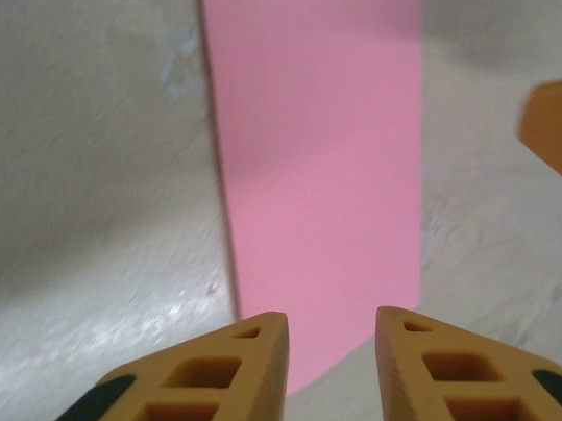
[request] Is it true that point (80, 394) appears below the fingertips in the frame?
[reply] Yes.
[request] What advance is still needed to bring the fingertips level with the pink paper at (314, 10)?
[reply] About 8.3 cm.
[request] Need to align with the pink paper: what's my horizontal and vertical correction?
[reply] Left: 0.5 cm, up: 6.2 cm.
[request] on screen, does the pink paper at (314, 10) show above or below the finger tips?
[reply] Above.
